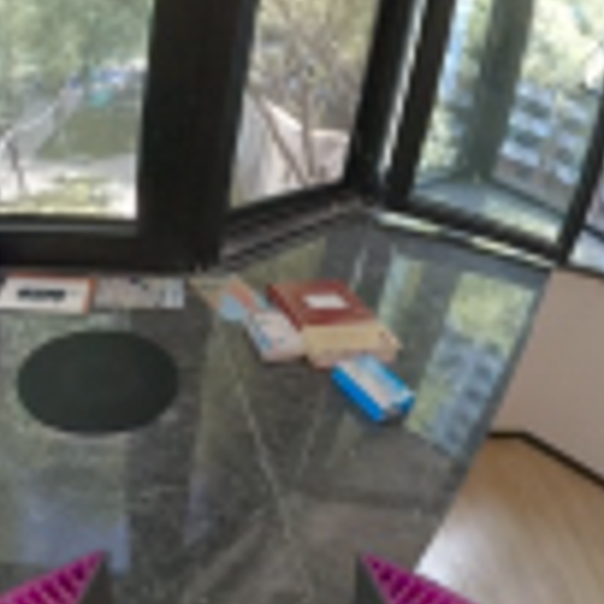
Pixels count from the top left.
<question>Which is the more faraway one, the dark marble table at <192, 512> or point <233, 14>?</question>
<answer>Point <233, 14>.</answer>
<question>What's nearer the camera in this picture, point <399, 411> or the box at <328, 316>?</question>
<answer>Point <399, 411>.</answer>
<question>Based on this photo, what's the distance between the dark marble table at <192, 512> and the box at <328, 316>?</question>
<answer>435 mm.</answer>
